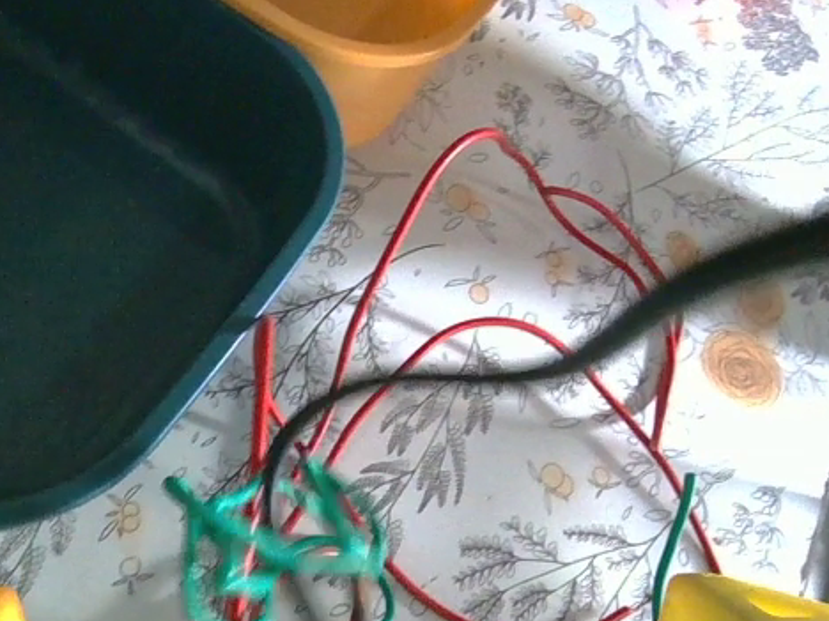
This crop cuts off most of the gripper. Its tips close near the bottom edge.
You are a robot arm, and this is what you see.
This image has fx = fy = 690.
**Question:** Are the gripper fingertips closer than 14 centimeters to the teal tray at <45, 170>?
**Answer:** no

